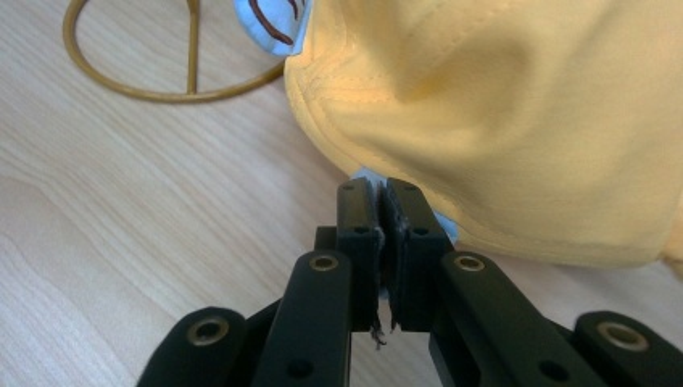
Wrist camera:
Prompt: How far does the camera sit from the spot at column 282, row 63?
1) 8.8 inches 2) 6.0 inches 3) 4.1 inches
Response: 1

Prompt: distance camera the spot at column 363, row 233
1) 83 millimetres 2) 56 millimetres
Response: 1

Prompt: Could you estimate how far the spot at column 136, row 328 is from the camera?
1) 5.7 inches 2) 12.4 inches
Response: 1

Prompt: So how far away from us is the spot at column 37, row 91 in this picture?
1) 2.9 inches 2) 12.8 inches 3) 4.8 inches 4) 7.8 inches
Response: 4

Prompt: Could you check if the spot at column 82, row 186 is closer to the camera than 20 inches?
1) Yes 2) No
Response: 1

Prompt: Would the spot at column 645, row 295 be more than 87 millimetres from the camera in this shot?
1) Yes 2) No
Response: 1

